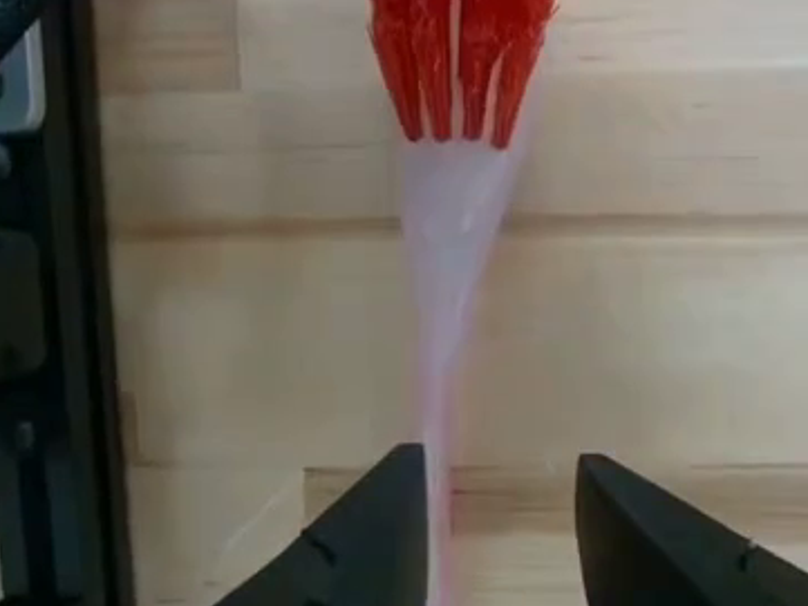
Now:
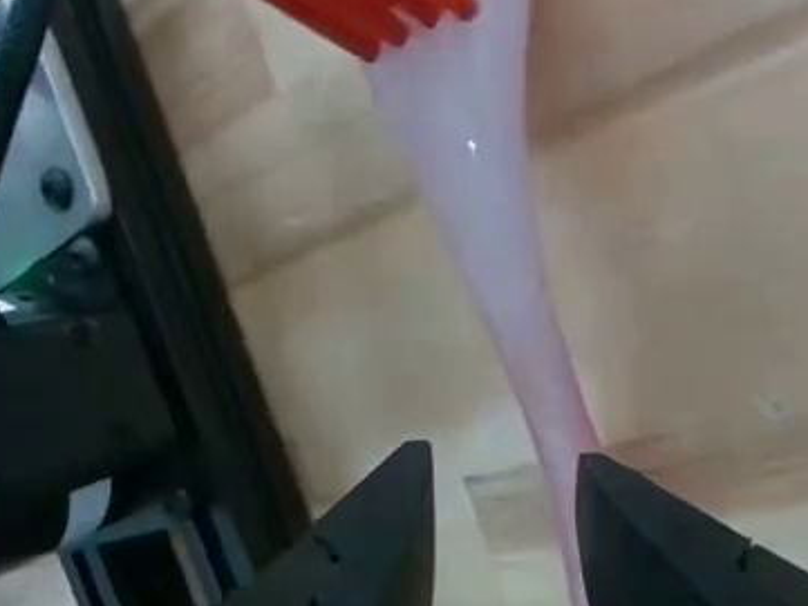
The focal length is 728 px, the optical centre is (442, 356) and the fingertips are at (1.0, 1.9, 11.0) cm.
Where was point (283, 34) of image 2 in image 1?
[284, 50]
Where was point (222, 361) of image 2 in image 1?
[93, 306]
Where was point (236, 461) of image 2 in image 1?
[86, 408]
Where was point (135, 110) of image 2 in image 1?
[77, 37]
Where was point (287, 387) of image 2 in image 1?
[143, 348]
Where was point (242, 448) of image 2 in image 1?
[85, 396]
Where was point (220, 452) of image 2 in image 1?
[76, 396]
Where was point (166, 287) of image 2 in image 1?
[62, 221]
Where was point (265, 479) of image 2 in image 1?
[102, 430]
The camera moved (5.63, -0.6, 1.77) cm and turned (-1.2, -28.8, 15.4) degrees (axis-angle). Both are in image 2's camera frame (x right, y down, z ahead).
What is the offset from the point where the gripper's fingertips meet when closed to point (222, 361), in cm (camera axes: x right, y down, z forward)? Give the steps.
Same point in image 1: (93, 306)
Lens distortion: small
Corrected for the turn = (93, 306) rotated by (1.2, 28.8, -15.4) degrees = (476, 335)
Parallax in x = 476 - 222 = 254 px
Pixels from centre = 476 - 442 = 34 px
Depth = (focal length * move right - pixels from centre * move ahead) / parallax = (728 * 5.63 - 34 * 1.77) / 254 = (4098.64 - 60.18) / 254 = 4038.46 / 254 = 15.9 cm
Right of the camera = (x - centre x) * depth / focal length = (222 - 442) * 15.9 / 728 = -4.8 cm
Down from the camera = (y - centre y) * depth / focal length = (361 - 356) * 15.9 / 728 = 0.1 cm
From the fingertips = (right, down, depth) - fingertips = (-4.8, 0.1, 15.9) - (1.0, 1.9, 11.0) = (-5.8, -1.8, 4.9) cm
Is that point where the fingertips would close? no
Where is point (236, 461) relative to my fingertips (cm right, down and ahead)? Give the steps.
Same point in image 1: (86, 408)
Lens distortion: small
Corrected for the turn = (86, 408) rotated by (1.2, 28.8, -15.4) degrees = (495, 425)
Parallax in x = 495 - 236 = 259 px
Pixels from centre = 495 - 442 = 53 px
Depth = (focal length * move right - pixels from centre * move ahead) / parallax = (728 * 5.63 - 53 * 1.77) / 259 = (4098.64 - 93.81) / 259 = 4004.83 / 259 = 15.5 cm
Right of the camera = (x - centre x) * depth / focal length = (236 - 442) * 15.5 / 728 = -4.4 cm
Down from the camera = (y - centre y) * depth / focal length = (461 - 356) * 15.5 / 728 = 2.2 cm
From the fingertips = (right, down, depth) - fingertips = (-4.4, 2.2, 15.5) - (1.0, 1.9, 11.0) = (-5.4, 0.3, 4.5) cm
Is that point where the fingertips would close? no
